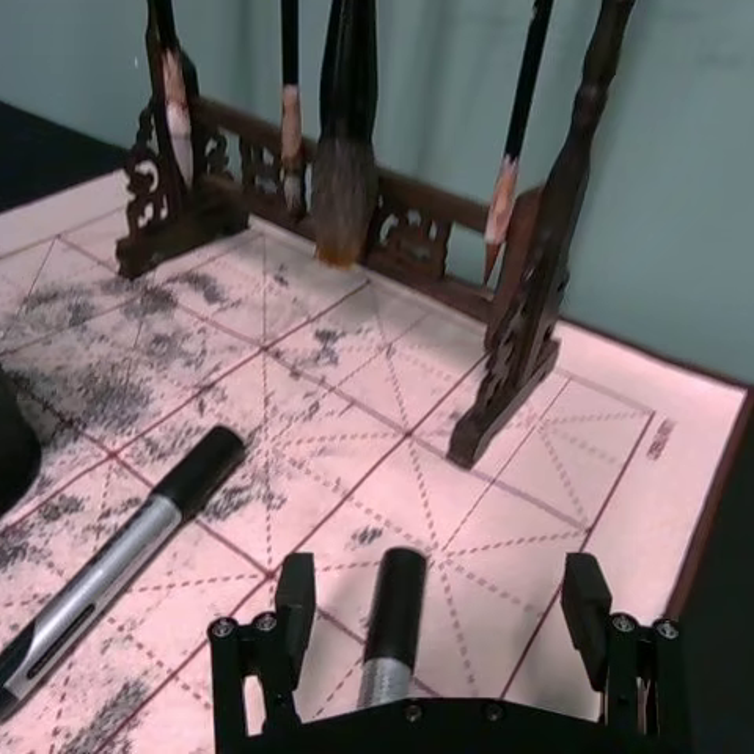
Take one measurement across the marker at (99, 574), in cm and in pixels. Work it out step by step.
Physical size ≈ 1.6 cm
Endpoints: (87, 562), (118, 591)
Apparent size = √((118 − 87)² + (591 − 562)²) = 42 px
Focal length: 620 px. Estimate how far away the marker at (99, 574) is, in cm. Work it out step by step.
Depth = focal length × physical size ÷ apparent size = 620 × 1.6 ÷ 42 = 23.6 cm
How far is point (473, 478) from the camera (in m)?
0.293
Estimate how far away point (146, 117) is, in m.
0.353
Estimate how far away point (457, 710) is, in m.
0.105
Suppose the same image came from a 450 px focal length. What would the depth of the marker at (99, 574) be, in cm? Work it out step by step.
Depth = focal length × physical size ÷ apparent size = 450 × 1.6 ÷ 42 = 17.1 cm
